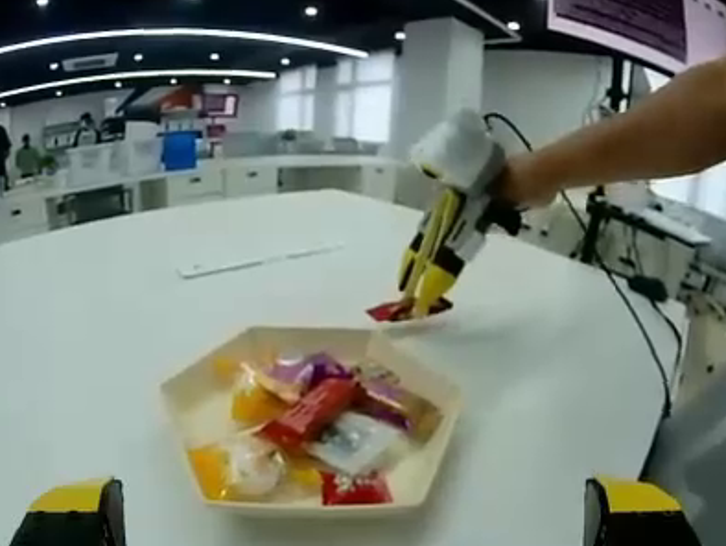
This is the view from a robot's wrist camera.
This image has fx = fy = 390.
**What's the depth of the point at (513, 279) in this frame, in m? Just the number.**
0.635

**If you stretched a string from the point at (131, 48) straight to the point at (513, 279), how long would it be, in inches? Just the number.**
255.9

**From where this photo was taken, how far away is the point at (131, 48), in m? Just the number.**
4.529

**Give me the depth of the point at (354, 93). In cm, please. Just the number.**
557.1

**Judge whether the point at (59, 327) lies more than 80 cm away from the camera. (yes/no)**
no

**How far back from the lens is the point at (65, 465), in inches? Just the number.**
7.5

